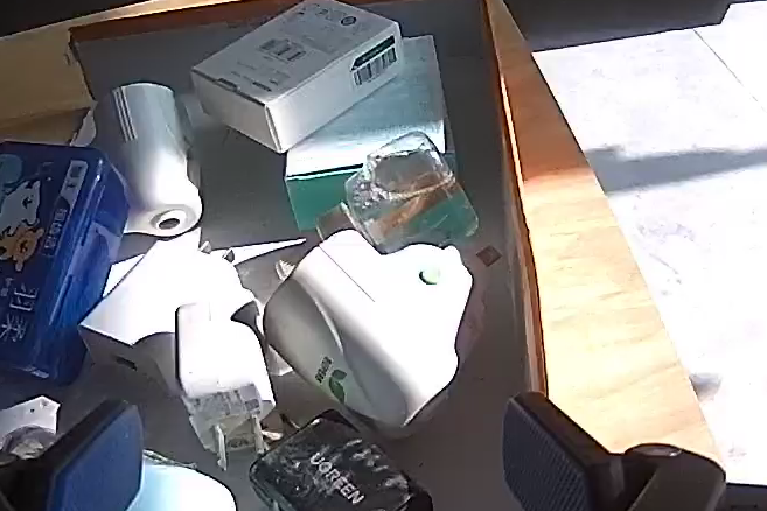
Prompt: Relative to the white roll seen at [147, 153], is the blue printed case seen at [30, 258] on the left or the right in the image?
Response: left

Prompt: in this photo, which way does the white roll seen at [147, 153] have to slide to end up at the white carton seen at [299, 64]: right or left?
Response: right

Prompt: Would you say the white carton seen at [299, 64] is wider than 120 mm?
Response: no

